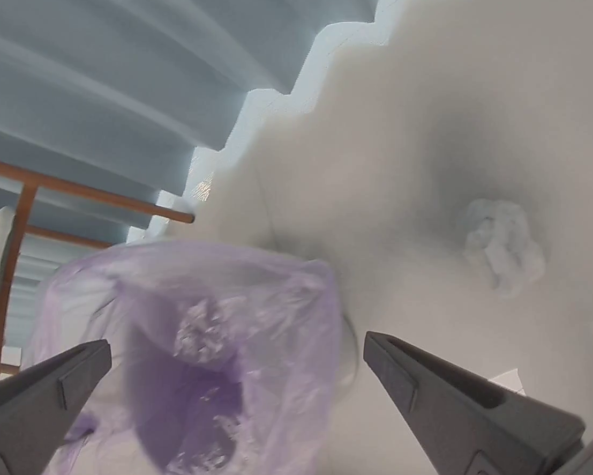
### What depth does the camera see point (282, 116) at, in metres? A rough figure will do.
0.56 metres

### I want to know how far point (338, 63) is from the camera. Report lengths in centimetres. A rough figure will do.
49 centimetres

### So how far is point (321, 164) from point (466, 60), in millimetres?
289 millimetres

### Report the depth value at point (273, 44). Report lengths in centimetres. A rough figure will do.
42 centimetres

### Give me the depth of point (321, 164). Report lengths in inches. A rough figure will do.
19 inches

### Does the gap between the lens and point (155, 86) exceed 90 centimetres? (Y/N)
N

